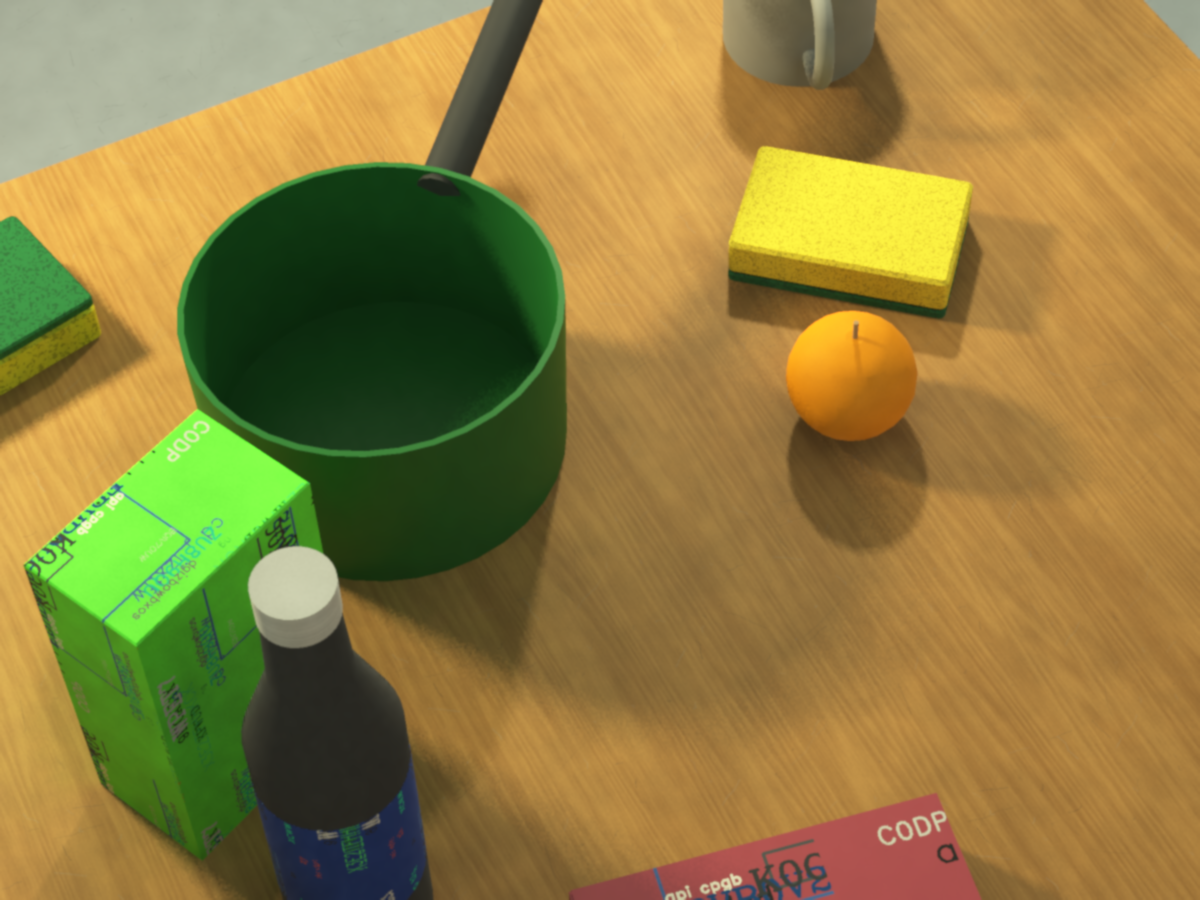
### Is the point at <426, 239> farther from the camera than the bottle located at <328, 747>, or is it the other way around?
the point at <426, 239>

### Judging by depth only, is the box located at <171, 622> nearer to the viewer than the sponge located at <850, 232>? (yes/no)
yes

### From the camera, how far is the pot located at <394, 340>?
121.4 cm

